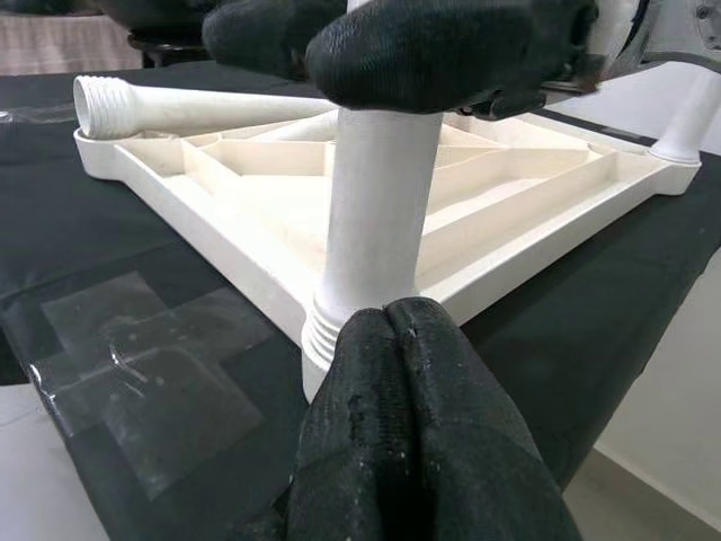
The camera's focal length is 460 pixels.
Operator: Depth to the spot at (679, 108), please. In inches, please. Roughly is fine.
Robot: 20
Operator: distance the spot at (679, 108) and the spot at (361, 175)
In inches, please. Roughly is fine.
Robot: 20
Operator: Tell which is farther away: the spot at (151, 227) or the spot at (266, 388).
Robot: spot at (151, 227)
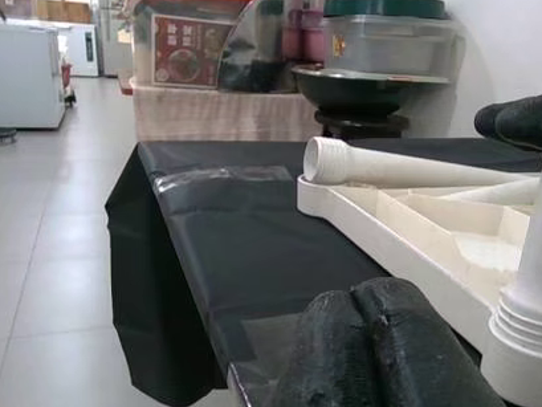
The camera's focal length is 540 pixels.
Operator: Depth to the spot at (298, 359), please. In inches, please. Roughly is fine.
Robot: 3
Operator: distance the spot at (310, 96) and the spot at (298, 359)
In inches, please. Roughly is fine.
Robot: 54
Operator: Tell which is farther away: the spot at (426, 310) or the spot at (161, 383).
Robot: spot at (161, 383)
